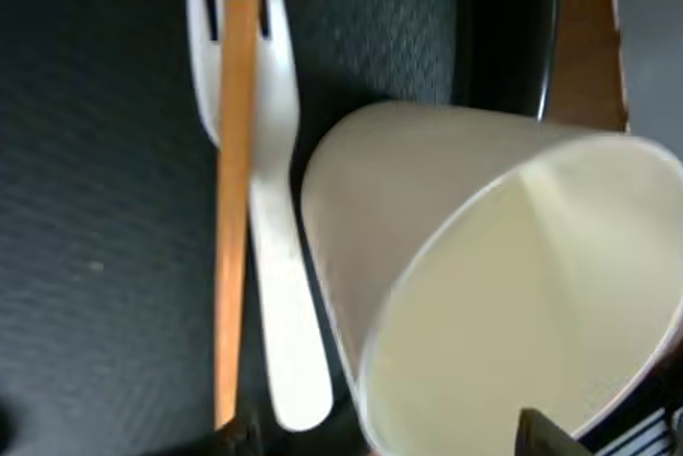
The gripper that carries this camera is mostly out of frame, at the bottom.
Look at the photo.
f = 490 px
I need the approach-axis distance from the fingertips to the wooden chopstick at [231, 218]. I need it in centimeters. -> About 5.5 cm
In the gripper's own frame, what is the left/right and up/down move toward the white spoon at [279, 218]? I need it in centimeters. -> Left: 3.3 cm and up: 2.1 cm
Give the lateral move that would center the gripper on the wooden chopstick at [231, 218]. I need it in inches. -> Left: 1.7 in
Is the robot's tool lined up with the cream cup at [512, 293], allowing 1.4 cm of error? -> No
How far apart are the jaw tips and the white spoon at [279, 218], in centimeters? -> About 7.5 cm
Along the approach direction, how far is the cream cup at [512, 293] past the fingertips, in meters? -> About 0.045 m
